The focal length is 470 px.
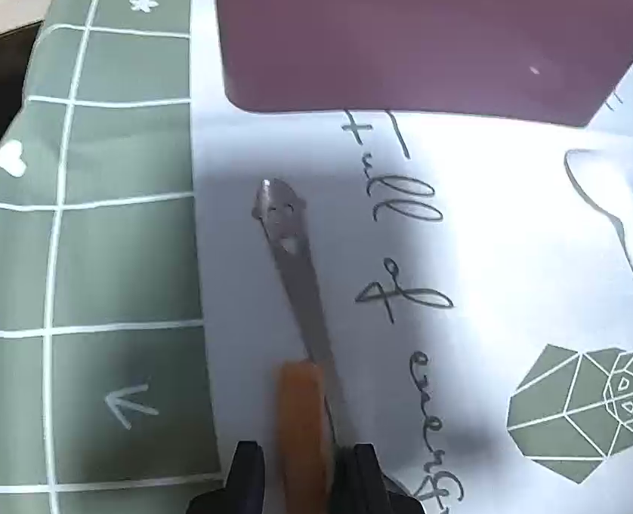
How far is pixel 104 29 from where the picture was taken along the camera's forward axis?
0.606ft

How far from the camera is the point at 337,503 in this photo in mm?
113

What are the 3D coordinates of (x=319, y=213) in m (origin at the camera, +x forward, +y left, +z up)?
(0.162, -0.001, 0.015)

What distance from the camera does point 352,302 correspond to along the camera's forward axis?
14.8 centimetres

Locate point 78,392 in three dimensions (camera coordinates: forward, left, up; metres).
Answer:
(0.118, 0.069, -0.037)

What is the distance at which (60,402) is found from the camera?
0.377ft

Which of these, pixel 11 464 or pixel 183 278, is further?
pixel 183 278

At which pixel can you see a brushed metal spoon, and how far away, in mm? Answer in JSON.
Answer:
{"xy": [291, 269], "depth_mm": 151}

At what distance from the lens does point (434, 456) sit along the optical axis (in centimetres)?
12.8

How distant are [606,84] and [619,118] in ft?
0.186

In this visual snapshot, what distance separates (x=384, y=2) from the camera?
0.140 meters

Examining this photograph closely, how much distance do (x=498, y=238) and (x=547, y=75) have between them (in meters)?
0.079

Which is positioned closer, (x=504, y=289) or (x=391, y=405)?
(x=391, y=405)

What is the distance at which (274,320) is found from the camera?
5.60 inches

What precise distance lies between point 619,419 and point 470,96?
141mm

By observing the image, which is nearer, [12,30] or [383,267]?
[383,267]

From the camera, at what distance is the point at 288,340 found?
14.0 centimetres

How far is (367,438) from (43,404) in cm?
9.7
